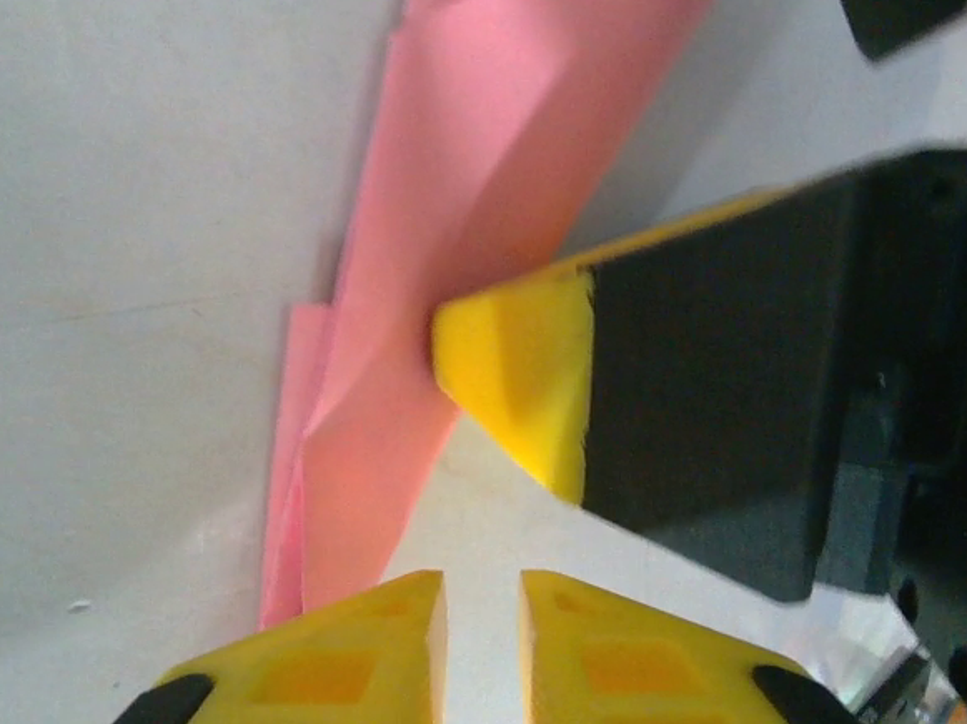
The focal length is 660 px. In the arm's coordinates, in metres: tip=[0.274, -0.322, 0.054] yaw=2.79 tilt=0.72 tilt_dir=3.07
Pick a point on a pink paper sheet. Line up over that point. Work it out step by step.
Pink paper sheet: pixel (526, 65)
Where the gripper would land: (354, 512)
Gap right in the image ≈ 0.040 m
Gap up in the image ≈ 0.080 m
Image right, in the arm's axes = (cos(yaw), sin(yaw)) = (cos(2.79), sin(2.79)) = (-0.939, 0.344)
Image up, in the arm's axes = (-sin(yaw), cos(yaw)) = (-0.344, -0.939)
Move = gap right × image right + gap up × image up = 0.040 × (-0.939, 0.344) + 0.080 × (-0.344, -0.939) = (-0.065, -0.061) m
Target = tip + move = (0.274, -0.322) + (-0.065, -0.061) = (0.209, -0.383) m
Distance to move = √((-0.065)² + (-0.061)²) = 0.089 m
Lined up before moving (within 0.02 m)? 0.089 ≥ 0.02, so no
